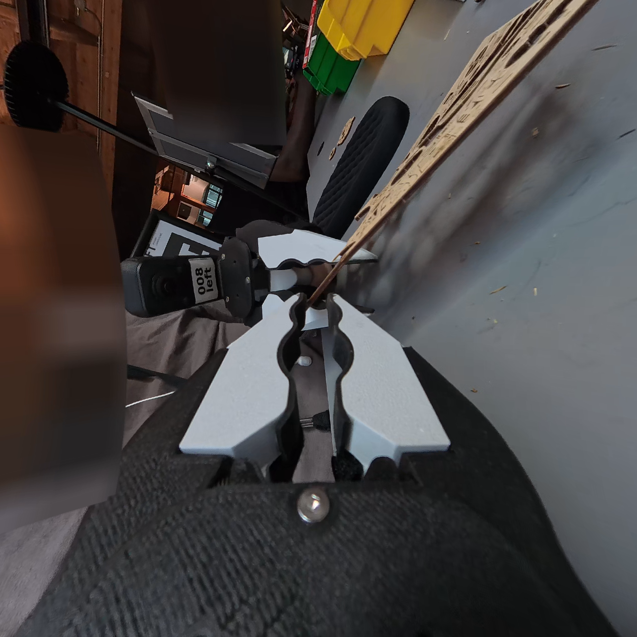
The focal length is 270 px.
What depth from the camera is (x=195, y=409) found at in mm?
73

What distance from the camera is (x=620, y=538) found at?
7.1 cm

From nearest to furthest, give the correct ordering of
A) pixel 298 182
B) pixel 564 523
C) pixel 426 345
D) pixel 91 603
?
1. pixel 91 603
2. pixel 564 523
3. pixel 426 345
4. pixel 298 182

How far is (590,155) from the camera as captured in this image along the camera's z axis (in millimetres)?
106

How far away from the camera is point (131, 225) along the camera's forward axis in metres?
4.69

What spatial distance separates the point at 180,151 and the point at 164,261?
0.70 m

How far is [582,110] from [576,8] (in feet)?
0.20

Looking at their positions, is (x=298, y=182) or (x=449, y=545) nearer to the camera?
(x=449, y=545)

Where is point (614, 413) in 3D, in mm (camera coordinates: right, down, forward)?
(87, 28, 79)

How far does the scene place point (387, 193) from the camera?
0.14 m

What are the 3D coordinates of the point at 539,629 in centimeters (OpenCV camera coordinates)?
(3.1, 4.3, 3.7)

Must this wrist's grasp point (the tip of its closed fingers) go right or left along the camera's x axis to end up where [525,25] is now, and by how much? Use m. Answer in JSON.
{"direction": "right", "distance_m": 0.071}

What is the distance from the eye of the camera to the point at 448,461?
0.06 meters

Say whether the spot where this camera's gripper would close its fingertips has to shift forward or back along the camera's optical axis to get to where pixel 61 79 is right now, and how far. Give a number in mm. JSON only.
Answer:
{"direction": "forward", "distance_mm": 1206}

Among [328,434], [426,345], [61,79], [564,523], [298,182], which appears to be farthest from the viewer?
[61,79]

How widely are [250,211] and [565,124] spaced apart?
1.38 m

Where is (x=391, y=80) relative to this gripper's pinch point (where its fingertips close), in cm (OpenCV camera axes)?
(9.5, -29.0, 18.7)

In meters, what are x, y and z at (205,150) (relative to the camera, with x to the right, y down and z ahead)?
(-0.292, -0.434, 0.690)

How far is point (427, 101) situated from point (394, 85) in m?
0.13

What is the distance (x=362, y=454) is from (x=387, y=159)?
286mm

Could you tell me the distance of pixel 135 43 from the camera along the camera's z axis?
12.217 feet

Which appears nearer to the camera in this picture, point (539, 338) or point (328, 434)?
point (539, 338)

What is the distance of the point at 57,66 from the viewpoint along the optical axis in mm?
1318

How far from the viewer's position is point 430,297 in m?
0.16

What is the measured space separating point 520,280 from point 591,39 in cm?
11.6

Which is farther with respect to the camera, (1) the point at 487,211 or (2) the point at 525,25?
(1) the point at 487,211

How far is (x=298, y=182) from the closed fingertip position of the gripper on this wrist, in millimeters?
904
